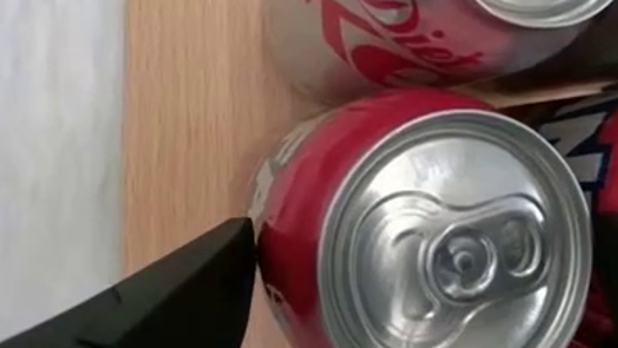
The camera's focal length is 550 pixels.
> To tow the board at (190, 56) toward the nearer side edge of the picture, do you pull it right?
No.
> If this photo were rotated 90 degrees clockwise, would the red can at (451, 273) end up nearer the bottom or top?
Bottom.
